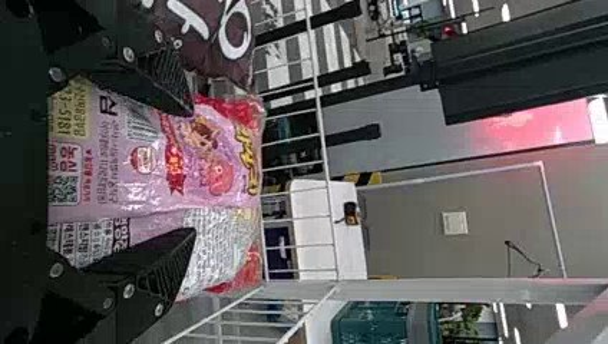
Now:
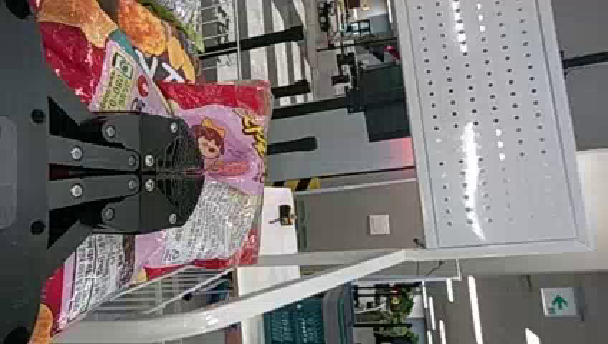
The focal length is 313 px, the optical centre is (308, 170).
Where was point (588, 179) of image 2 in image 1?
out of view
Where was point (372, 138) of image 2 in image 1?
[450, 120]
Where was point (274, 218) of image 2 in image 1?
[339, 217]
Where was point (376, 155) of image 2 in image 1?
[456, 141]
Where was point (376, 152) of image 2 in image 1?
[456, 137]
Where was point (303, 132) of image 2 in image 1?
[364, 120]
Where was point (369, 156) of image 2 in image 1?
[447, 143]
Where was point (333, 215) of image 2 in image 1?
[399, 213]
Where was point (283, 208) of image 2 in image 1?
[348, 206]
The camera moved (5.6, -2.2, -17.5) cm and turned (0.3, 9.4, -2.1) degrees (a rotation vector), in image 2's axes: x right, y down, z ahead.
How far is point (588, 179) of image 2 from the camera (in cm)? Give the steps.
Same point in image 1: out of view, so can't triangulate
Estimated depth ≈ 176.2 cm
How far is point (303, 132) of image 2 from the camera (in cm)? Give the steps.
Same point in image 1: (364, 120)
Lens distortion: small
With the camera's turn undone = (364, 120) rotated by (-0.3, -9.4, 2.1) degrees = (314, 124)
Parallax in x = 314 − 303 = 11 px
Pixels from centre = 314 − 308 = 6 px
Depth = (focal length × move right − pixels from centre × move ahead) / parallax = (313 × 5.6 − 6 × (-17.5)) / 11 = (1752.8 − (-105)) / 11 = 1857.8 / 11 = 168.9 cm
